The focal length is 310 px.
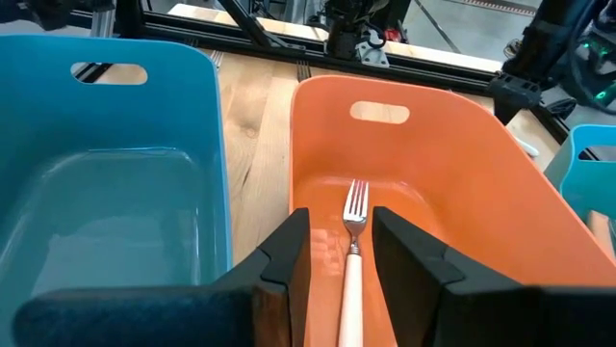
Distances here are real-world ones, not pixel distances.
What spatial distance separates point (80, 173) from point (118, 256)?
0.11 metres

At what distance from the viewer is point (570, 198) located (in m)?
0.37

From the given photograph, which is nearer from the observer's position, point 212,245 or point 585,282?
point 585,282

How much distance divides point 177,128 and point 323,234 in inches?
7.25

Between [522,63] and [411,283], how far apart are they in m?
0.46

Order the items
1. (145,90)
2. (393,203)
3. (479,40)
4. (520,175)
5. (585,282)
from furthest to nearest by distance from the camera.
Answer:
(479,40) > (393,203) > (145,90) > (520,175) > (585,282)

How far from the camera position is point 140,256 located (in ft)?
0.83

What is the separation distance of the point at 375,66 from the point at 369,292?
0.41 metres

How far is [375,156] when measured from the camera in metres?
0.35

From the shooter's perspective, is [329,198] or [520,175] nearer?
[520,175]

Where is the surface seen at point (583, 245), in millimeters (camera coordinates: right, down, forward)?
(179, 47, 203)

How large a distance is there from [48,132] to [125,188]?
0.09 metres

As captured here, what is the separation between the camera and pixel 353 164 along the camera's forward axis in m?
0.35

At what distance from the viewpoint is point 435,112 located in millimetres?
310

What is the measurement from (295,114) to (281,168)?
10.0cm

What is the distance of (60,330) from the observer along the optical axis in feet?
0.12

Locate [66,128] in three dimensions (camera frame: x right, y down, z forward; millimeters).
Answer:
(-231, -42, 296)

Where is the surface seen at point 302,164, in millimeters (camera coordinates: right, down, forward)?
(-7, -9, 329)

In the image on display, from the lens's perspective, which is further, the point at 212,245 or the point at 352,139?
the point at 352,139

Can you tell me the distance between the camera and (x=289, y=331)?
0.207ft

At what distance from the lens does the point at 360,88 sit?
294 millimetres

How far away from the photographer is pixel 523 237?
24.3 cm

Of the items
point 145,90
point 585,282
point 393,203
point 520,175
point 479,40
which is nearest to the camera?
point 585,282
